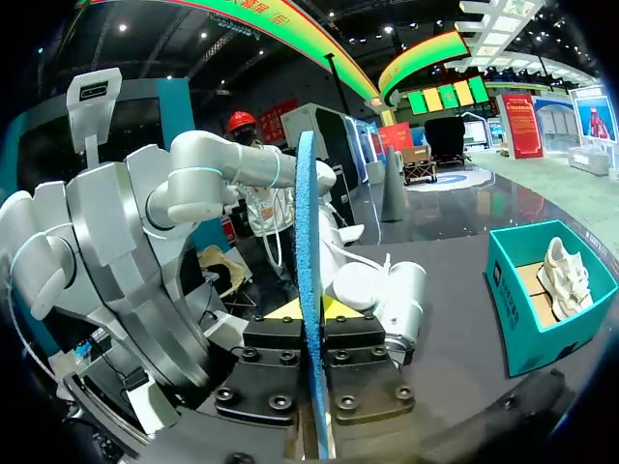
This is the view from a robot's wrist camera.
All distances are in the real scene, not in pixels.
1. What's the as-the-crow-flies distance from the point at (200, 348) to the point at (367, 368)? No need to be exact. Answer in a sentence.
They're about 0.9 m apart.
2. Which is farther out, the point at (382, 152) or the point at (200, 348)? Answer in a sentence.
The more distant is the point at (382, 152).
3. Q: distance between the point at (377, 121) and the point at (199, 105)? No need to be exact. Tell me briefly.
Somewhere around 6.8 m.
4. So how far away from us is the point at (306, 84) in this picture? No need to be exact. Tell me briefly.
Depth: 6.5 m.
